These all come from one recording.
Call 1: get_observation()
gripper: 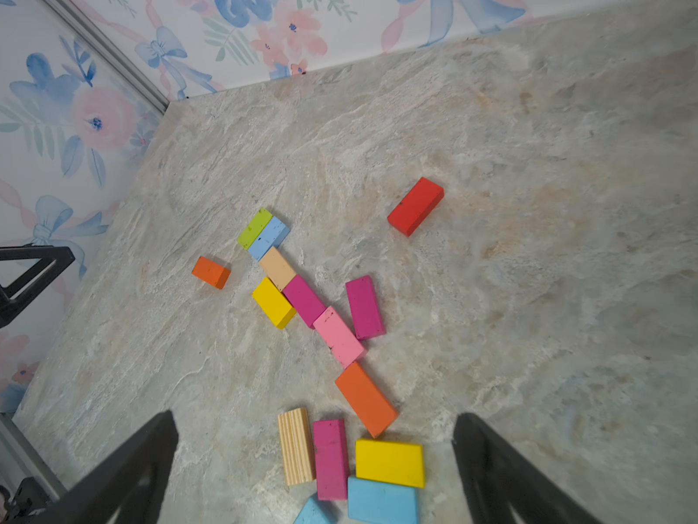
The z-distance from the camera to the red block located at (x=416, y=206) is 35.2 centimeters.
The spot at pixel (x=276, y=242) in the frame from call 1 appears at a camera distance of 40.4 centimeters.
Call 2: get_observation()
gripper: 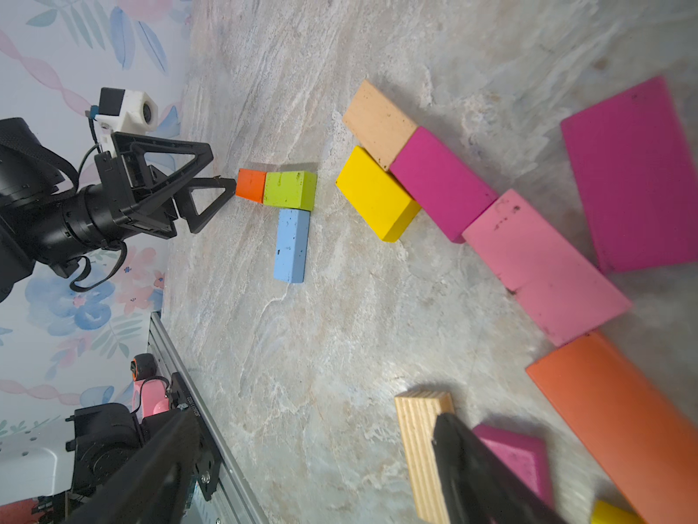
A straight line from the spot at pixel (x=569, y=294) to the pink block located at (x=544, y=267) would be 1.3 centimeters long.
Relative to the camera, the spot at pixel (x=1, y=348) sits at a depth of 45.5 centimeters.
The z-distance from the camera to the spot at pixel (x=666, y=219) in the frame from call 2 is 11.1 centimeters.
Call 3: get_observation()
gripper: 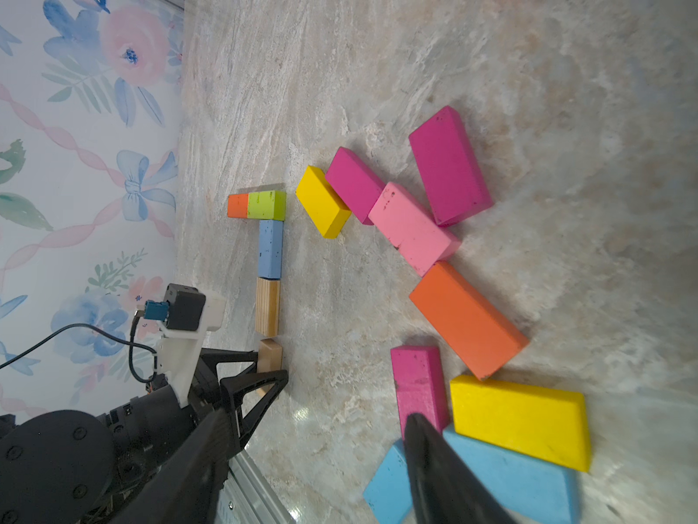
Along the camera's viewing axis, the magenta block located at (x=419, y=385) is 19.2 centimeters out.
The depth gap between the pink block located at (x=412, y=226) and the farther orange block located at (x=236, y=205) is 17.8 centimeters.
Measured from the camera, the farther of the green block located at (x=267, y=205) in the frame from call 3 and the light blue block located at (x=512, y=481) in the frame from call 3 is the green block.
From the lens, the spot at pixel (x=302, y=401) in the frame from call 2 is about 26.1 centimeters away.
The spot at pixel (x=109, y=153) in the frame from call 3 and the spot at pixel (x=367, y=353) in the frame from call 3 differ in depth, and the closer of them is the spot at pixel (x=367, y=353) in the frame from call 3.
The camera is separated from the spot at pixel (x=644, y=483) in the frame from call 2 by 11.2 centimeters.
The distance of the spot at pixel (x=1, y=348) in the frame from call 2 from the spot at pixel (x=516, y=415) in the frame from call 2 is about 76.1 centimeters.
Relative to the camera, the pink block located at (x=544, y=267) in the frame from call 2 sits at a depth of 13.3 centimeters.
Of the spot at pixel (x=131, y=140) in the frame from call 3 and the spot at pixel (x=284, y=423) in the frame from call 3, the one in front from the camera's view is the spot at pixel (x=284, y=423) in the frame from call 3.
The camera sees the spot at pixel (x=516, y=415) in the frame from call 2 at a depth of 15.2 centimeters.
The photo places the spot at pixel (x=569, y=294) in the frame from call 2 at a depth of 12.8 centimeters.
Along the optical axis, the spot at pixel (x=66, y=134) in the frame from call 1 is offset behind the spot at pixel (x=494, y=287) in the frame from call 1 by 25.6 centimeters.
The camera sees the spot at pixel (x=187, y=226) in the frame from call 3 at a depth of 54.9 centimeters.
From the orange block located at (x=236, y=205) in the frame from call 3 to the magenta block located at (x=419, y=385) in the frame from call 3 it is 30.2 centimeters.
